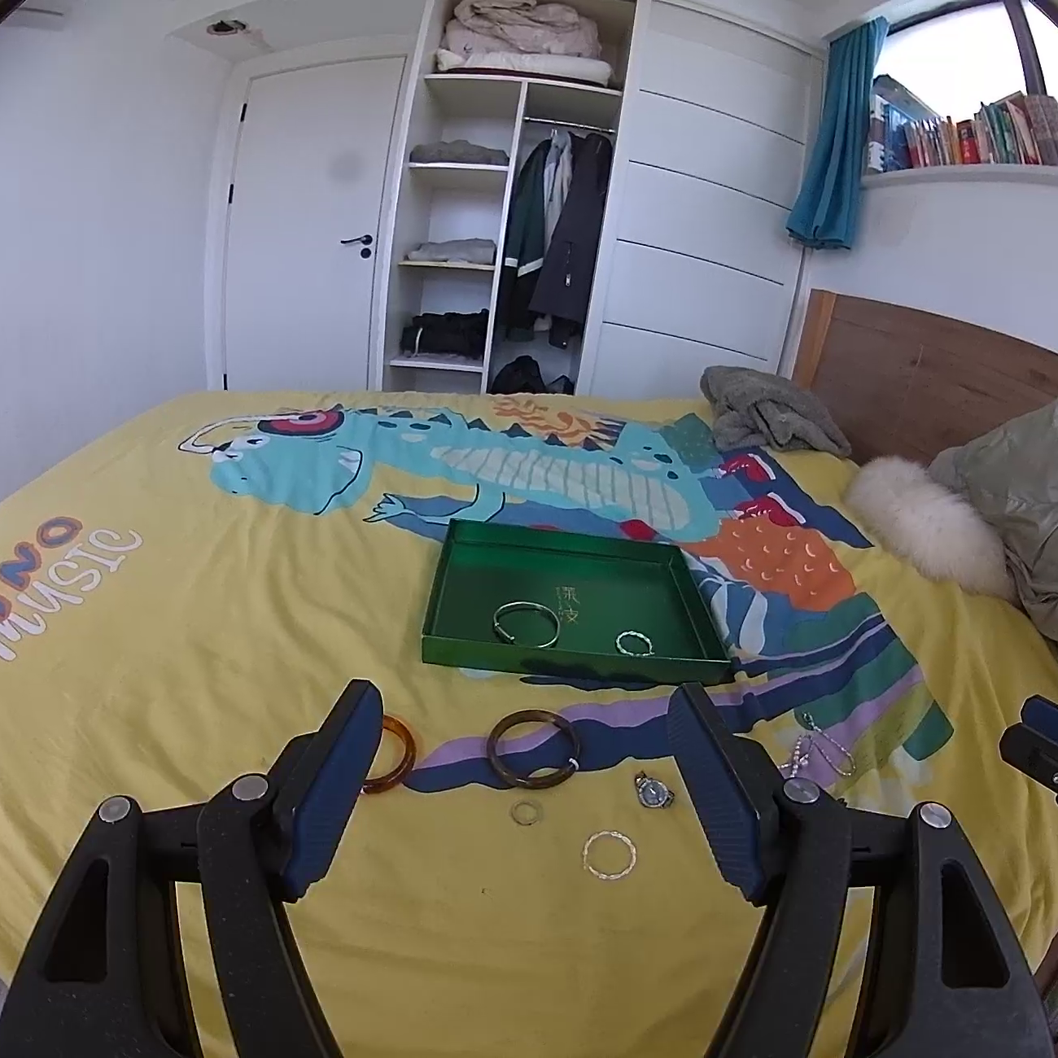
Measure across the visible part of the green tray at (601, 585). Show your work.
True size ≈ 31.5 cm
Edges: (432, 590), (713, 622)
Apparent size = √((713 − 432)² + (622 − 590)²) = 283 px
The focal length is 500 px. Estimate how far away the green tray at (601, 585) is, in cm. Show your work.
Distance from the camera = focal length × true size / apparent size = 500 × 31.5 / 283 = 55.7 cm
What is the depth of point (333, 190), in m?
1.727
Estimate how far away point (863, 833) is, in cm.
6.6
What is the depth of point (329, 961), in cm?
21.7
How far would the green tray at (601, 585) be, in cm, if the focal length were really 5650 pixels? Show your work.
Distance from the camera = focal length × true size / apparent size = 5650 × 31.5 / 283 = 628.9 cm
